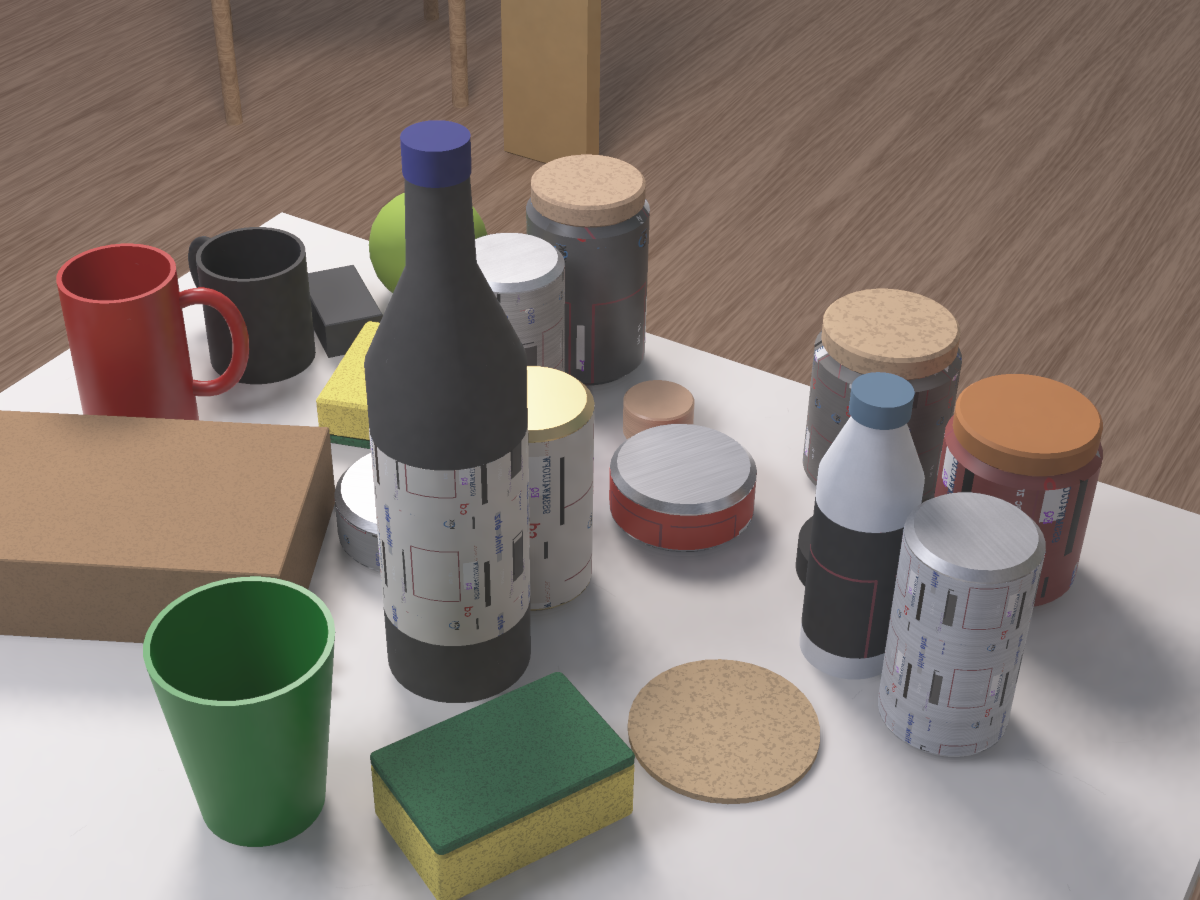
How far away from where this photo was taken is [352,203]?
266.1 centimetres

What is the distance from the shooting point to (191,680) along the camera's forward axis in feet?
2.654

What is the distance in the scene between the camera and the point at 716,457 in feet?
3.287

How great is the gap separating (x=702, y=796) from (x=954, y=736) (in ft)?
0.420

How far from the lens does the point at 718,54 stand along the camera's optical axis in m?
3.129

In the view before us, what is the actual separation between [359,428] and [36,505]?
0.672 feet

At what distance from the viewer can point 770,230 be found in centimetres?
261.2

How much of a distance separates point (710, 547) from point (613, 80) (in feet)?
7.112

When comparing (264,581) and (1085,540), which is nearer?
(264,581)

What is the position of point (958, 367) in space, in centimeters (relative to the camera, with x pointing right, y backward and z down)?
(20.4, -98.4, -4.7)

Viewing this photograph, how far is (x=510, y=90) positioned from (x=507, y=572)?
198.5cm

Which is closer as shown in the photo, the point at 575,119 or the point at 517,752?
the point at 517,752

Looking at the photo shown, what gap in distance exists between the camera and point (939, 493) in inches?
37.18

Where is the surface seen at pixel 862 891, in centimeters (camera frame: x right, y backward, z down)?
(12.1, -79.4, 20.3)

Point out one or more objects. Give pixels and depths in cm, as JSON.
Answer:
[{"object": "jar", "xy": [1029, 461], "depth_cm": 88.9}, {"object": "box", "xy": [340, 307], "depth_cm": 114.5}]

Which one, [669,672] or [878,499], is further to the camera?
[669,672]

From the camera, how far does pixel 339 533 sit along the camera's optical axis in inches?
38.52

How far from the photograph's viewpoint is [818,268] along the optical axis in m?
2.523
